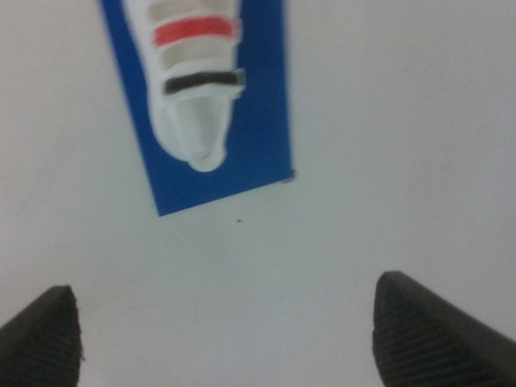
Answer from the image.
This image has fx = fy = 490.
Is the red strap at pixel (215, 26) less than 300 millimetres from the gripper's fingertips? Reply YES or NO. YES
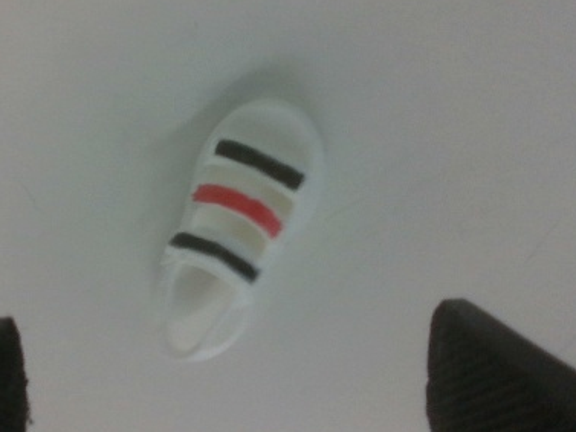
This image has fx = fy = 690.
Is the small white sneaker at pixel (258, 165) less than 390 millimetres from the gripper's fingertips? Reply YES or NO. YES
